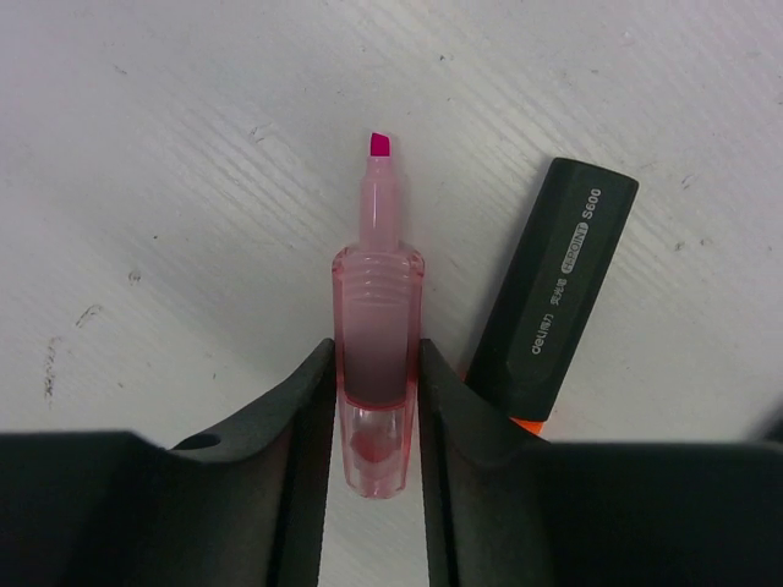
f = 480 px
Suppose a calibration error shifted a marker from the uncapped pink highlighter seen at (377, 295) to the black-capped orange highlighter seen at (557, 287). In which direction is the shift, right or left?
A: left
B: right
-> B: right
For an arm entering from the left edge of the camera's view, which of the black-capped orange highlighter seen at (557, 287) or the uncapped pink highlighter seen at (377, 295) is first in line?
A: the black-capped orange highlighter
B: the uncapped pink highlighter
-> B: the uncapped pink highlighter
